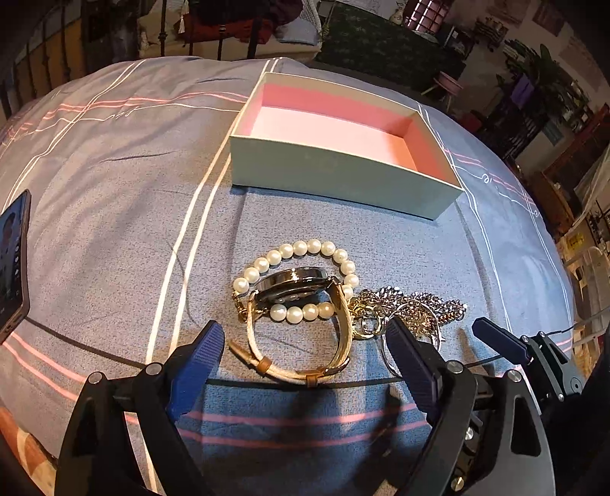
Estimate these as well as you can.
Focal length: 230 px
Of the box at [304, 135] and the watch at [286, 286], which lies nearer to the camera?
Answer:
The watch.
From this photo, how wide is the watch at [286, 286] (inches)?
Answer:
2.3 in.
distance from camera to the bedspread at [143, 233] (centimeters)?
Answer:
13.9 cm.
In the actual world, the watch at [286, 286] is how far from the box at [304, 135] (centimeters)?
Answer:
18.6 cm.
